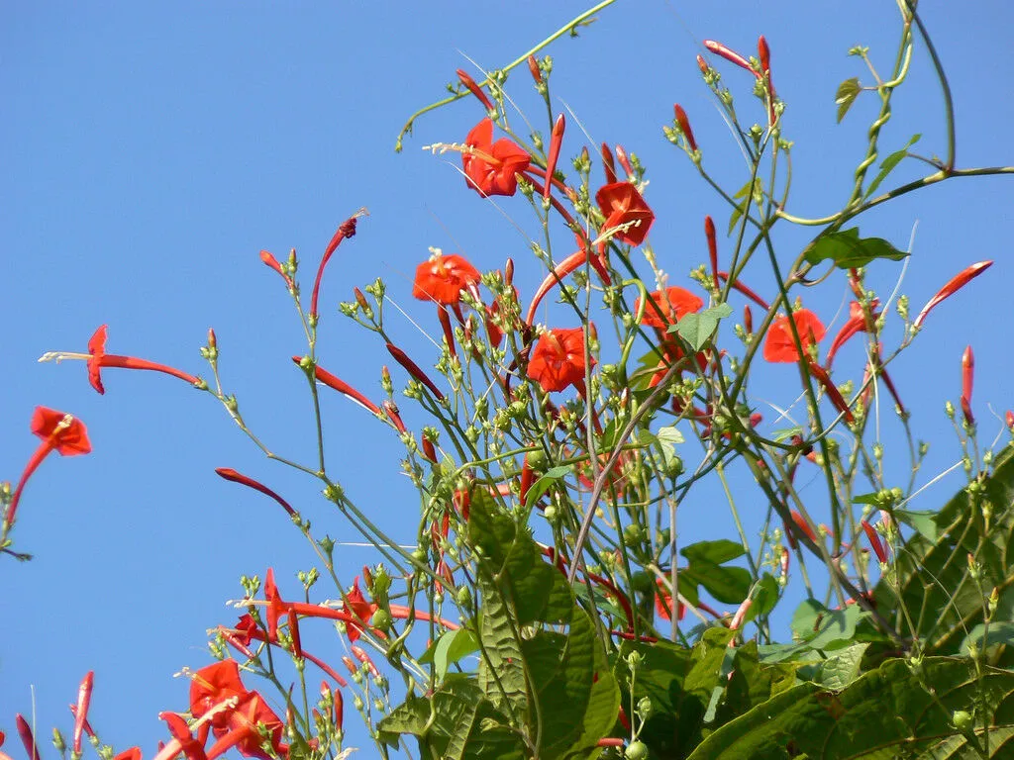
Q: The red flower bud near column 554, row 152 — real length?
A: 24 mm
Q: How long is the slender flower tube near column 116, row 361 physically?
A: 48 mm
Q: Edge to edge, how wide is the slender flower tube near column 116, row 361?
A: 19 mm
